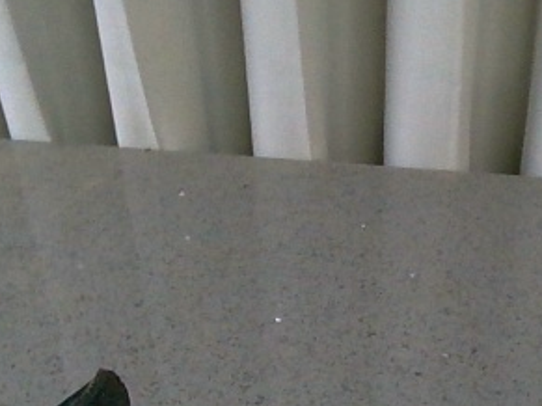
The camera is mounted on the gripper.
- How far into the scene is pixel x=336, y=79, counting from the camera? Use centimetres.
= 69.9
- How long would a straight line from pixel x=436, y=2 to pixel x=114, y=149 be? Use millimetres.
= 350
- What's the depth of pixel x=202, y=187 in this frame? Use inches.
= 27.1
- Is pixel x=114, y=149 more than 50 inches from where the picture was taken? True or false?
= false
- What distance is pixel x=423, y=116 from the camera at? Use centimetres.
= 67.3
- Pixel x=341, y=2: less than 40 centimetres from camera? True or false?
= false
